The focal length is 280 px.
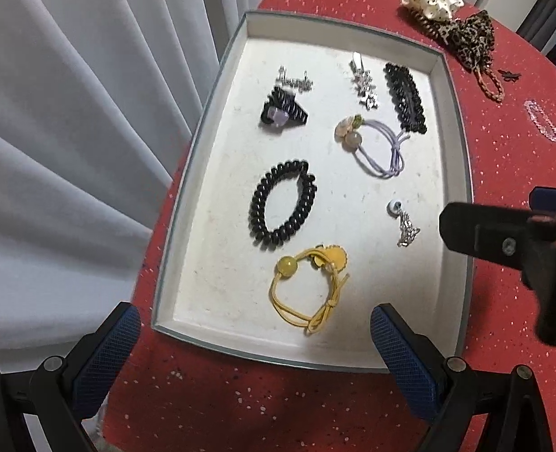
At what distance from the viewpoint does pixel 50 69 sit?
6.53 inches

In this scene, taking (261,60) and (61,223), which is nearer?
(261,60)

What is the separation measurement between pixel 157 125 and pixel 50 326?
1.154 feet

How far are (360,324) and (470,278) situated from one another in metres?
0.087

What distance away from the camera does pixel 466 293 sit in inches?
6.17

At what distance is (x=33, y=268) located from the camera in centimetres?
26.9

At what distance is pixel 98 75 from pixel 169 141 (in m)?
0.216

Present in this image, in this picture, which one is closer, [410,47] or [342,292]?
[342,292]

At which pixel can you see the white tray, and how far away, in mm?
(202, 132), 181 mm

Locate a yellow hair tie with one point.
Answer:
[310,286]

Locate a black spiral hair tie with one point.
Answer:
[282, 202]

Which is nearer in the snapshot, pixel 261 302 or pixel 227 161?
pixel 261 302

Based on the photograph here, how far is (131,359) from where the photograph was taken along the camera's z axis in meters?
0.173

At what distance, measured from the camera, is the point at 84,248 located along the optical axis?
0.377 metres

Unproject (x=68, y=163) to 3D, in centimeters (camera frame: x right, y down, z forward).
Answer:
(-27.2, -8.3, 27.9)

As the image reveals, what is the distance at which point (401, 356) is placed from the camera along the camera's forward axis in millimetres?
82

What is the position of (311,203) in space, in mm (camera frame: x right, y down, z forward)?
(23, -16, 192)

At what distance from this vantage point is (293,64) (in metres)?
0.229

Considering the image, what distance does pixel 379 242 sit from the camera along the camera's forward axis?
0.631 feet

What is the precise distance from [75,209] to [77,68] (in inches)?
7.21
